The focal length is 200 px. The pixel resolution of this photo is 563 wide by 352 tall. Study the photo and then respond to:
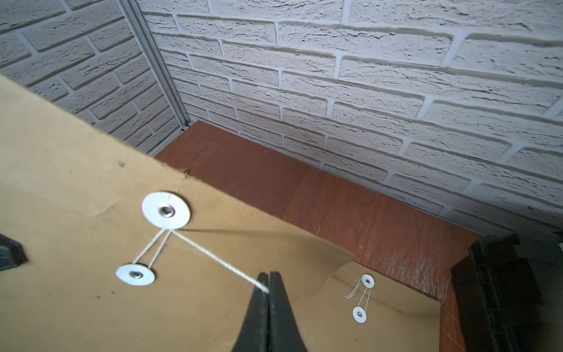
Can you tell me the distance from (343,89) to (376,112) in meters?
0.08

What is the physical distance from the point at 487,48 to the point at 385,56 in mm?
121

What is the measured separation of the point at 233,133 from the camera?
2.398ft

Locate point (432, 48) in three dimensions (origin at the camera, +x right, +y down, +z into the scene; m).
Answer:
(0.237, -0.170, 0.290)

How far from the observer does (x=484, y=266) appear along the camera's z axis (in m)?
0.30

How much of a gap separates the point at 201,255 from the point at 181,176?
0.158 ft

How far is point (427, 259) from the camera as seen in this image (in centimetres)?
42.0

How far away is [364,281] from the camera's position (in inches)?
15.73

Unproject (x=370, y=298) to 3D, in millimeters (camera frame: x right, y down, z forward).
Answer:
(191, 228, 382)

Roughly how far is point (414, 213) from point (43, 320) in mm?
621

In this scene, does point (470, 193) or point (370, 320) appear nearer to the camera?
point (370, 320)

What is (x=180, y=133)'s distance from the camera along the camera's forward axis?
0.76m

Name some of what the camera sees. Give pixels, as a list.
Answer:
- white string [218, 260]

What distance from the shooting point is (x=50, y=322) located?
15.0 cm

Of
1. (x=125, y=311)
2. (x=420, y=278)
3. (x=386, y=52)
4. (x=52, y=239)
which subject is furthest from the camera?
(x=420, y=278)

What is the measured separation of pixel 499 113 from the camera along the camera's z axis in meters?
0.30

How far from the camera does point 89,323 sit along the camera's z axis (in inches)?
6.00

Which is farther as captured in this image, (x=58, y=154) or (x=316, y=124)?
(x=316, y=124)
